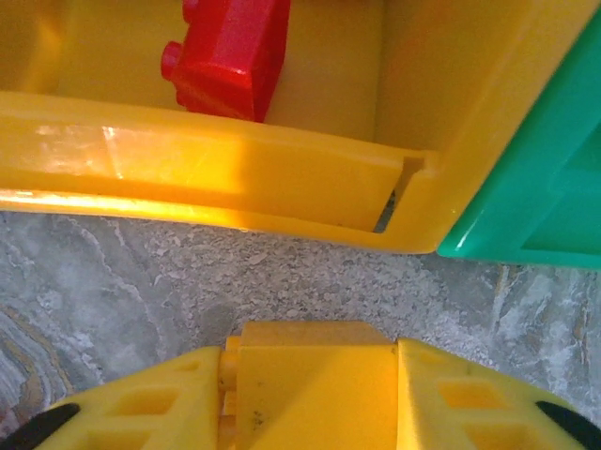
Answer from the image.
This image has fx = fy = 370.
Q1. depth from camera for the red lego at column 231, row 52
Answer in centimetres.
A1. 7.0

Q2. Estimate, in the real 3D scene, the distance from the green bin at column 535, row 179 to the yellow lego at column 315, row 384. Answer in centimetres.
A2. 6.1

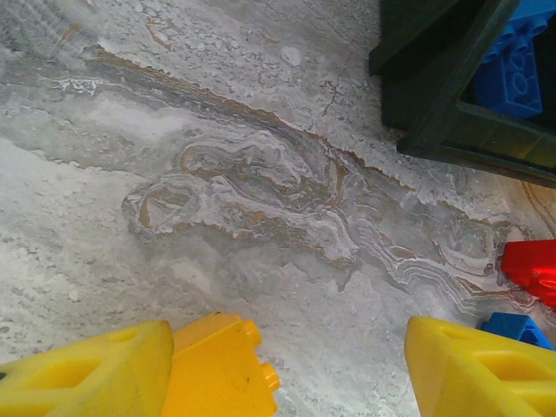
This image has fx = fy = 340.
Q3. depth from camera for the spot at pixel column 203, row 55
Answer in centimetres.
A3. 15.2

Q4. Estimate, in the real 3D scene, the distance from the spot at pixel column 197, row 373 to the spot at pixel column 203, row 55. Answer in centimetres.
A4. 12.8

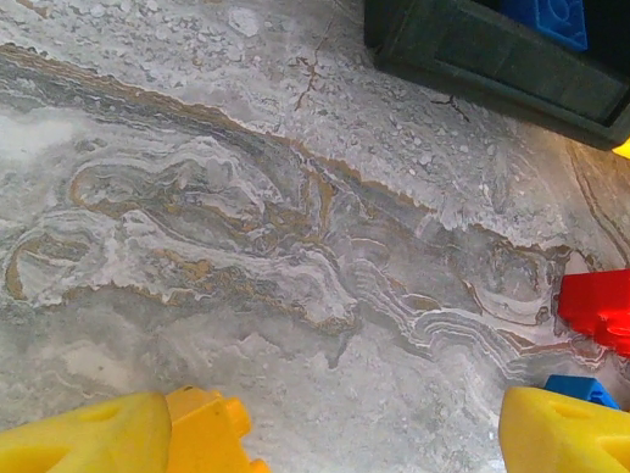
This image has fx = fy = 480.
Q5. depth from camera for the spot at pixel column 159, row 20
Answer in centimetres.
A5. 14.6

Q6. Estimate, in the real 3D scene, the distance from the yellow-orange brick at column 210, row 468 to the spot at pixel column 157, row 24. Answer in centimetres.
A6. 12.5

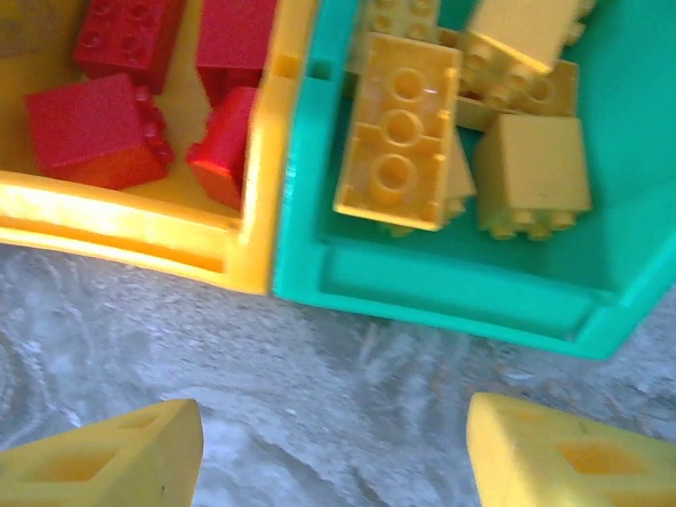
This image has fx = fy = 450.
Q7. depth from camera for the spot at pixel column 520, row 312
Answer in centimetres.
A7. 15.2

Q8. Estimate, in the real 3D scene, the distance from the green bin at column 443, row 289 to the yellow bin at column 113, row 219. Answer in centimetres.
A8. 11.3

